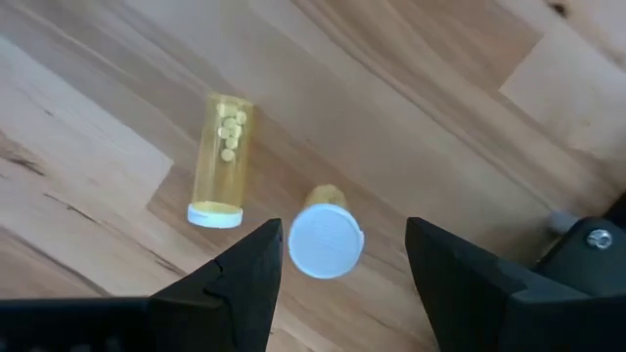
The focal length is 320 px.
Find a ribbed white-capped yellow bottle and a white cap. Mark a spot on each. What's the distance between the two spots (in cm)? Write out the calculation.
Ribbed white-capped yellow bottle: pixel (216, 206), depth ≈ 16.1 cm
White cap: pixel (327, 240), depth ≈ 11.2 cm
Offset in the image plane ≈ 5.6 cm
Depth offset = 16.1 - 11.2 = 4.9 cm
Total distance = sqrt(offset in the image plane^2 + depth offset^2) = sqrt(5.6^2 + 4.9^2) = 7.4 cm
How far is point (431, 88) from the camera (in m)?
0.165
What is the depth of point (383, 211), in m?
0.175
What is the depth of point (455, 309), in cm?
7.5
